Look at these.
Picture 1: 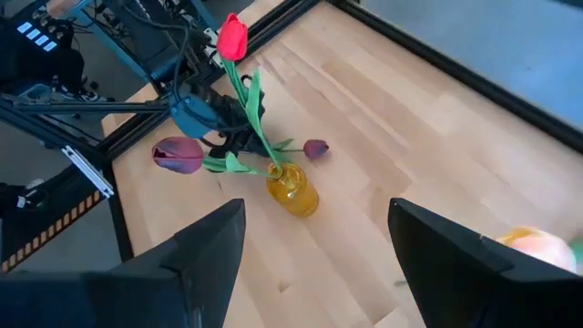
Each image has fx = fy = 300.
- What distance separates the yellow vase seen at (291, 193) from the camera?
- 463mm.
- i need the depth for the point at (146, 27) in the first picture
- 456mm.
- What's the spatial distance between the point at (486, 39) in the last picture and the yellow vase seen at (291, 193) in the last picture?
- 1652mm.
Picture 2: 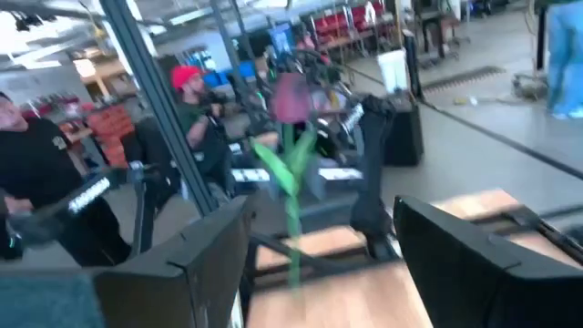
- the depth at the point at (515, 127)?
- 2879mm.
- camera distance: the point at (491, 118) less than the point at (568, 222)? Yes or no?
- No.
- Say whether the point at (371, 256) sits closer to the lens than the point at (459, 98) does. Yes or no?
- Yes.
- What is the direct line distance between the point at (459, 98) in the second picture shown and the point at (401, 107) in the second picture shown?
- 1810mm.
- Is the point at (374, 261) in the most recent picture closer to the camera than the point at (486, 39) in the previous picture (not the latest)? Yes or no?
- Yes.
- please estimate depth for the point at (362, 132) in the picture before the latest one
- 576mm.
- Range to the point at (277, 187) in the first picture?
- 465mm.
